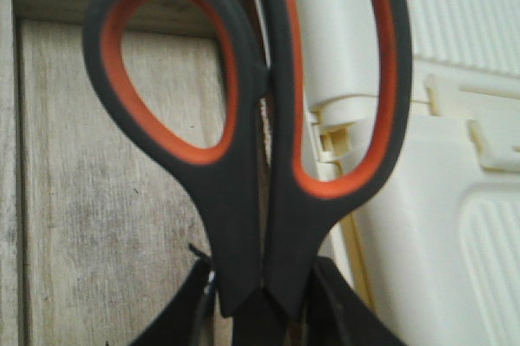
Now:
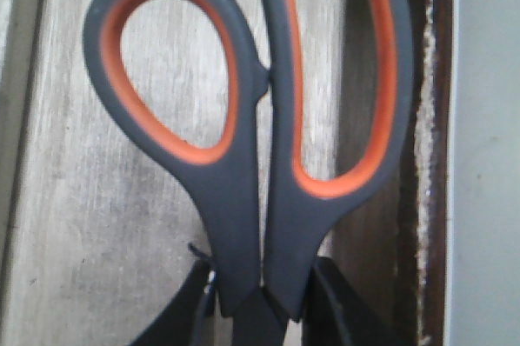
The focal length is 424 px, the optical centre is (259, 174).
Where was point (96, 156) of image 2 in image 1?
[75, 209]
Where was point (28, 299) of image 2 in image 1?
[44, 312]
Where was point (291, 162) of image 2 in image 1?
moved
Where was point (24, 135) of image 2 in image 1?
[24, 203]
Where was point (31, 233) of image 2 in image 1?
[39, 267]
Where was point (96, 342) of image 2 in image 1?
[97, 333]
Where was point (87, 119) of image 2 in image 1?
[64, 186]
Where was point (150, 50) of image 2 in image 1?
[100, 135]
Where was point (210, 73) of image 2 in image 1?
hidden
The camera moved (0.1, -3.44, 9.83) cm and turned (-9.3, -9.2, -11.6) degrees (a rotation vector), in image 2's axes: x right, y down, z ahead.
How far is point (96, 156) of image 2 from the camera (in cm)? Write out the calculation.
Same point in image 1: (75, 209)
Lens distortion: small
With the camera's turn undone = (75, 209) rotated by (9.3, 9.2, 11.6) degrees = (154, 111)
Disparity in x = 154 − 96 = 58 px
Pixels from centre = 154 − 259 = -105 px
Depth = (focal length × move right − pixels from centre × move ahead) / disparity = (424 × 0.1 − (-105) × 9.83) / 58 = (42.4 − (-1032.15)) / 58 = 1074.55 / 58 = 18.5 cm
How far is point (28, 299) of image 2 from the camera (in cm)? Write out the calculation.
Same point in image 1: (44, 312)
Lens distortion: small
With the camera's turn undone = (44, 312) rotated by (9.3, 9.2, 11.6) degrees = (114, 198)
Disparity in y = 198 − 299 = -101 px
Pixels from centre = 198 − 174 = 24 px
Depth = (focal length × move down − pixels from centre × move ahead) / disparity = (424 × (-3.44) − 24 × 9.83) / (-101) = (-1458.56 − 235.92) / (-101) = -1694.48 / (-101) = 16.8 cm
